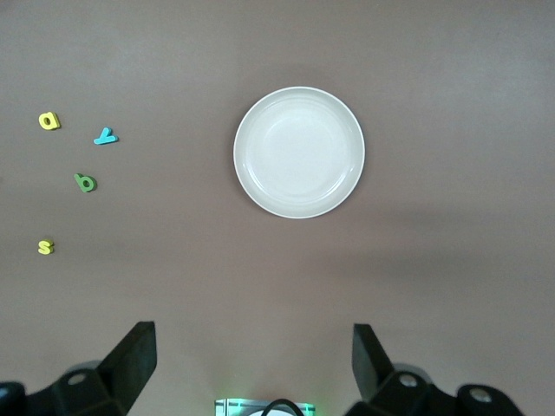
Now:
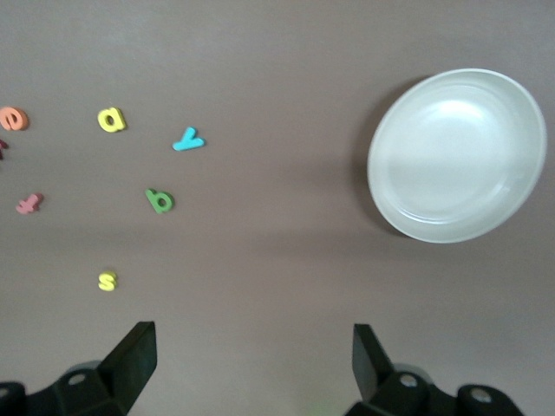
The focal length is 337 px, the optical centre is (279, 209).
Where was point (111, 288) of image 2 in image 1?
[48, 252]
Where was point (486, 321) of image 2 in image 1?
[349, 291]
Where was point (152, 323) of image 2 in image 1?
on the gripper
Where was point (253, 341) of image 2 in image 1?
[161, 301]
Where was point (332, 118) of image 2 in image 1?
[210, 122]
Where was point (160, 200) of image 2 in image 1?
[85, 182]
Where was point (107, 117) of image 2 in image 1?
[46, 119]
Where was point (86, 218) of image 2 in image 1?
[29, 196]
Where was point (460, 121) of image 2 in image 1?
[305, 126]
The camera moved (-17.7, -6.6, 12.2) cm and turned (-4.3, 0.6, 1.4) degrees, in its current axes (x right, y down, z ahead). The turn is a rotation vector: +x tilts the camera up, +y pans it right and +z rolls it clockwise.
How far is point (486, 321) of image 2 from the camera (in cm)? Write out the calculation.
In image 1: (349, 291)
Lens distortion: small
Corrected for the turn = (349, 291) rotated by (4.3, -0.6, -1.4) degrees = (346, 263)
Shift in x = 346 - 486 = -140 px
Pixels from centre = 346 - 279 = 67 px
Depth = (focal length * move right - pixels from centre * move ahead) / shift = (337 * (-17.7) - 67 * 12.2) / (-140) = (-5964.9 - 817.4) / (-140) = -6782.3 / (-140) = 48.4 cm
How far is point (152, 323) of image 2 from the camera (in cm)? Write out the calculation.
In image 1: it moves with the camera, so can't triangulate
Estimated depth ≈ 14.8 cm
